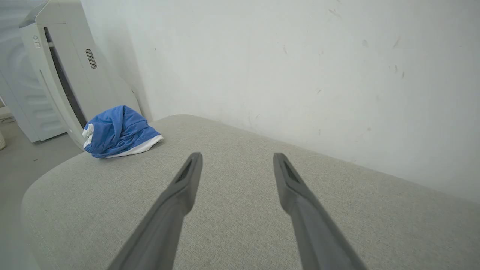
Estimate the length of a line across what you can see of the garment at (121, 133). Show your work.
Real size ≈ 12.3 cm
Endpoints: (117, 106), (125, 155)
Size in the image = √((125 - 117)² + (155 - 106)²) = 50 px
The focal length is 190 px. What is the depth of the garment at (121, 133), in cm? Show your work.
Depth = focal length × real size / size in the image = 190 × 12.3 / 50 = 46.7 cm
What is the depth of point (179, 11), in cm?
71.2
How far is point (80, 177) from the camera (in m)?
0.40
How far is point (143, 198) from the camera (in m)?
0.33
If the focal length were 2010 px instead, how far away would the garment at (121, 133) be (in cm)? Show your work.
Depth = focal length × real size / size in the image = 2010 × 12.3 / 50 = 494.5 cm
